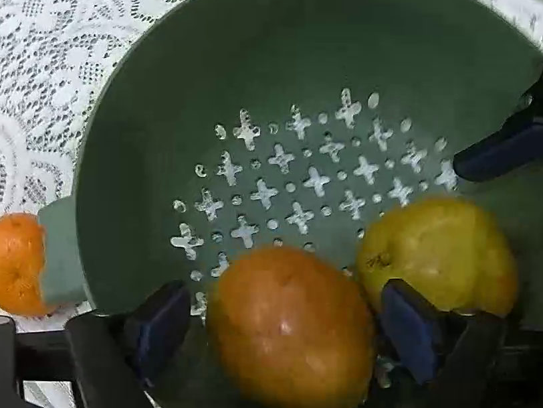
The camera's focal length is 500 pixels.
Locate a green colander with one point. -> <317, 38>
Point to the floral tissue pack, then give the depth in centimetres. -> Floral tissue pack not visible.
